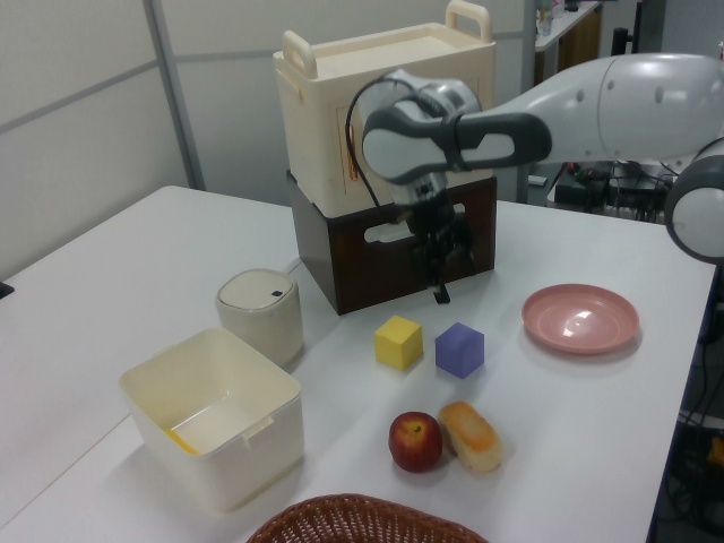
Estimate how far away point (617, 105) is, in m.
0.69
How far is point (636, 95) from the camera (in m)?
0.68
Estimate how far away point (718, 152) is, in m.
0.64
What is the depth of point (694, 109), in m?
0.65
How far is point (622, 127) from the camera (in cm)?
69.4
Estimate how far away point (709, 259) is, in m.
0.64
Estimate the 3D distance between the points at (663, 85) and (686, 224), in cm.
13.9
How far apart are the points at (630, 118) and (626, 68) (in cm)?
5.4
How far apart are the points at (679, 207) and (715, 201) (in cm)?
3.4
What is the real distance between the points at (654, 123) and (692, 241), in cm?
12.4
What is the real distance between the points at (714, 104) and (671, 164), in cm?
7.9
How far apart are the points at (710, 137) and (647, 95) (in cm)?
7.2
